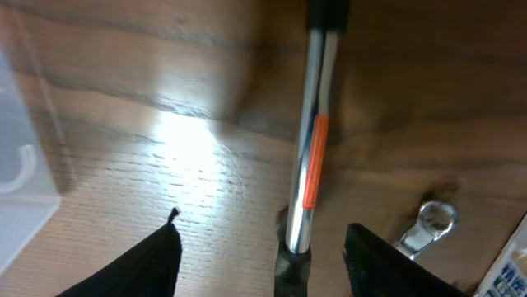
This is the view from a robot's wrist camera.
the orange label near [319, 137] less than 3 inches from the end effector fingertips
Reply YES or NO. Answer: YES
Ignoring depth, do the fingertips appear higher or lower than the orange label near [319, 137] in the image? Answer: lower
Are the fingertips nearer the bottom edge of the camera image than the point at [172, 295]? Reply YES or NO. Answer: NO
